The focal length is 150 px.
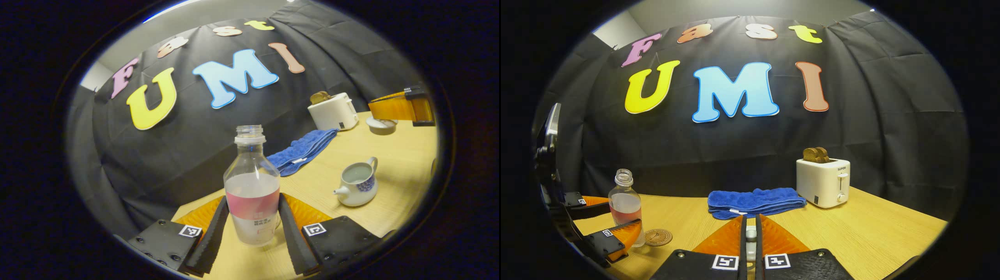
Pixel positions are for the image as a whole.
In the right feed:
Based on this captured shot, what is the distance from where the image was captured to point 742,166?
598mm

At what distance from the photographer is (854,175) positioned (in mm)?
589

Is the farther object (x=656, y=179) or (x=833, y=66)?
(x=833, y=66)

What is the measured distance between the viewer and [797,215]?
1.195 ft

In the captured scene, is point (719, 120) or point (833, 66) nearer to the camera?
point (719, 120)

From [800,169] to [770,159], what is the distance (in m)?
0.137

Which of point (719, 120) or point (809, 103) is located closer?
point (719, 120)

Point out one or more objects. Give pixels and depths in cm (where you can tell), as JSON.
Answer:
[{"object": "lid", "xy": [751, 234]}, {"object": "water bottle", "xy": [625, 204]}, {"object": "table", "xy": [867, 240]}, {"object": "toaster", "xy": [823, 181], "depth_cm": 38.0}, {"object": "blue towel", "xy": [753, 202], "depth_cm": 45.3}, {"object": "round brown coaster", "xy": [658, 237], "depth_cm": 23.0}]

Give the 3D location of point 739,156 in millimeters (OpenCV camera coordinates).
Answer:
(-46, 78, 598)

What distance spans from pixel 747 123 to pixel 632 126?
1.947ft

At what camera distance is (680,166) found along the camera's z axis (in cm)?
57.9

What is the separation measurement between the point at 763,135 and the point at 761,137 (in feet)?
0.044

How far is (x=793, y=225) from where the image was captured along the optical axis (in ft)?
1.012

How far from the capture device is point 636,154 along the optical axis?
0.561 meters

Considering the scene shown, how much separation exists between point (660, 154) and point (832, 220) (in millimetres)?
719

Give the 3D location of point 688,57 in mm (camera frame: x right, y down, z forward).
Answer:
(-341, -544, 640)

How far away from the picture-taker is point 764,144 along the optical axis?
1.998 feet

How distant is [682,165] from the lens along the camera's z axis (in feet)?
1.903
